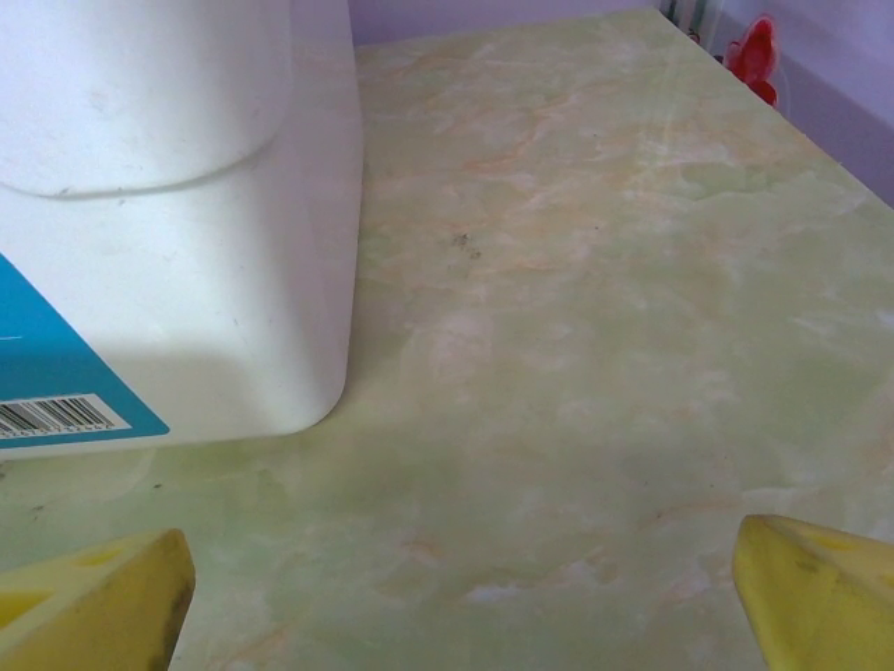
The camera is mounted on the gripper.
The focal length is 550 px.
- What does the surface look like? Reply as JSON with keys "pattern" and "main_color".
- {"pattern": "marbled", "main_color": "pale green"}
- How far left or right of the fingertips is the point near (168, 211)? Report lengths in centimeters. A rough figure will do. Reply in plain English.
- The left-right offset of the point near (168, 211) with respect to the end effector is 5 cm to the left.
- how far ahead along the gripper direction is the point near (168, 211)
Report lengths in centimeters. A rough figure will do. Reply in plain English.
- Counting only the direction the gripper points, the point near (168, 211) is ahead of the jaw tips by 3 cm.
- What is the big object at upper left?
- A white plastic container
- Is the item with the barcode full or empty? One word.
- Unknown
